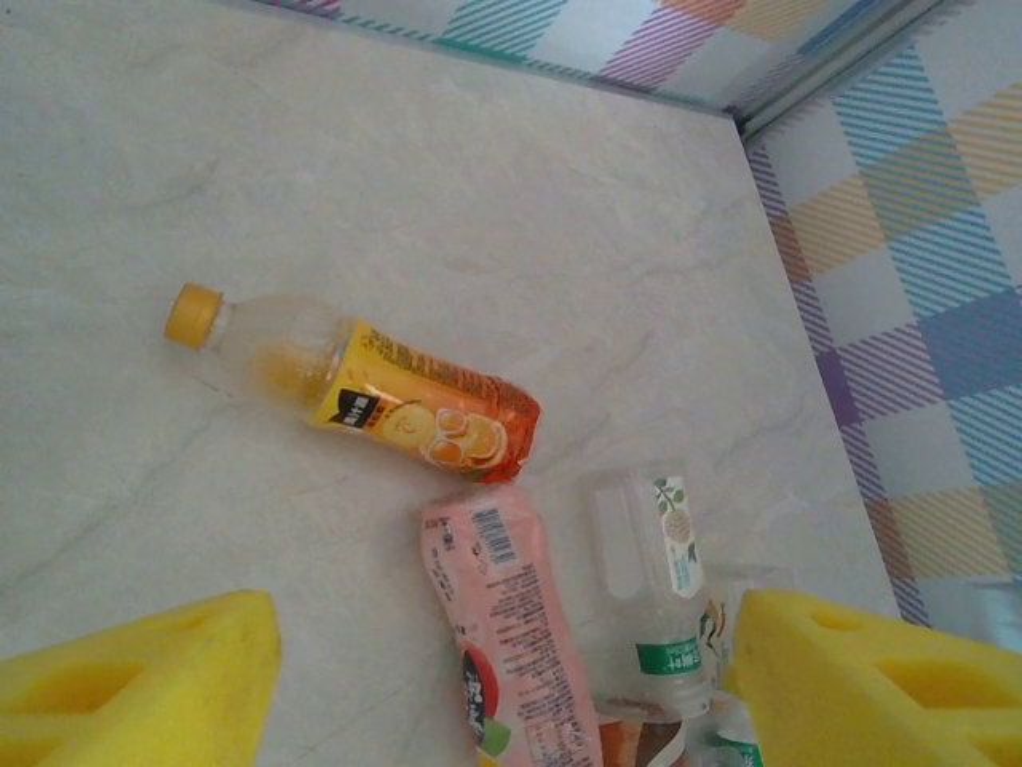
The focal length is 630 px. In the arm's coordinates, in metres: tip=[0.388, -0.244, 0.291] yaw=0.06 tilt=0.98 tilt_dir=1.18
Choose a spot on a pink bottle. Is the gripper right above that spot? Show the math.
Pink bottle: at (530, 711)
Spot straight below the gripper: (204, 637)
Error right in the image ≈ 0.148 m
Error up in the image ≈ -0.036 m
Image right, in the arm's axes = (cos(yaw), sin(yaw)) = (cos(0.06), sin(0.06)) = (0.998, 0.060)
Image up, in the arm's axes = (-sin(yaw), cos(yaw)) = (-0.060, 0.998)
Move = error right × image right + error up × image up = 0.148 × (0.998, 0.060) + (-0.036) × (-0.060, 0.998) = (0.150, -0.027) m
Target = tip + move = (0.388, -0.244) + (0.150, -0.027) = (0.538, -0.271) m
Distance to move = √(0.150² + (-0.027)²) = 0.152 m
Lined up (within 0.02 m)? 0.152 ≥ 0.02, so no
